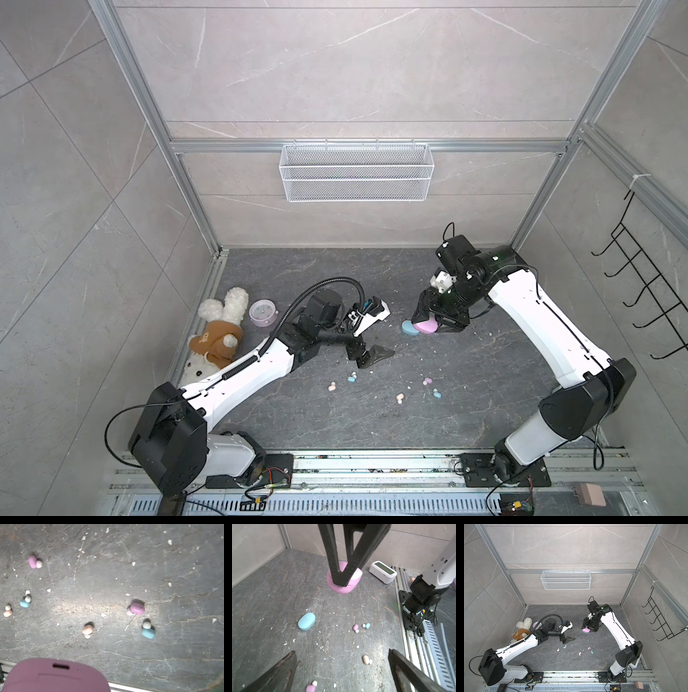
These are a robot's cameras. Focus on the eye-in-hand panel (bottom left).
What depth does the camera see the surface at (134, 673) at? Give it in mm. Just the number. 370
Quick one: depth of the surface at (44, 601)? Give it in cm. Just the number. 33
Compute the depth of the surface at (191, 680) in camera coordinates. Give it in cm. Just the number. 36
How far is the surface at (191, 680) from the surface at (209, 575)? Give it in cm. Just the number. 18
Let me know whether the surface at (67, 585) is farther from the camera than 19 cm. Yep
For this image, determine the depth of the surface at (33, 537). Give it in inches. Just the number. 11
